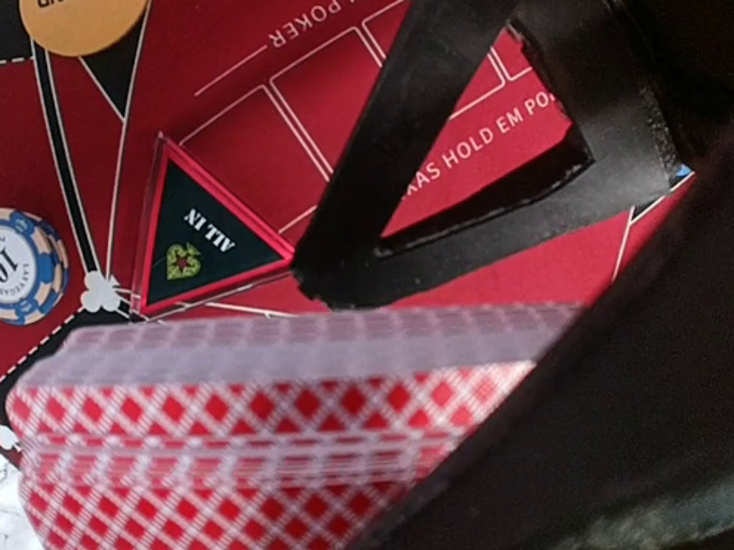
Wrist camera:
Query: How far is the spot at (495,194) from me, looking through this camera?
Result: 3.6 inches.
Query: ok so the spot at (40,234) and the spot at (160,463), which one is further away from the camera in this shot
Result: The spot at (40,234).
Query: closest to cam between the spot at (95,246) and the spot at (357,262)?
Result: The spot at (357,262).
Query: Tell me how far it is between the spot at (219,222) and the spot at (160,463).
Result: 5.2 inches.
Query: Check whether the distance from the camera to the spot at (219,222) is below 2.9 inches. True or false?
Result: False.
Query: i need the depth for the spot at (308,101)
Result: 6.3 inches.
